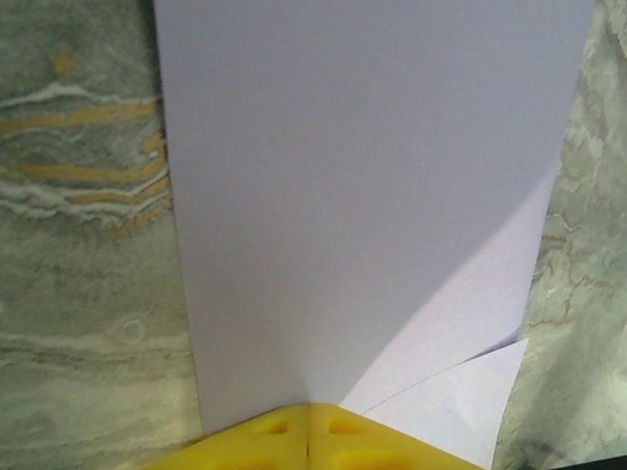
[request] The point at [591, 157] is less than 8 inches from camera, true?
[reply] yes
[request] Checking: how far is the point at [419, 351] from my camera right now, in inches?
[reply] 4.5
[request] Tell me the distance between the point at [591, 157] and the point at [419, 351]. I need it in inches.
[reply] 3.7
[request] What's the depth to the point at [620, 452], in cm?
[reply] 32.1
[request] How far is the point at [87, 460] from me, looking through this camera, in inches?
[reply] 2.5
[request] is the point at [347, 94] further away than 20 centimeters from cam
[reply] no
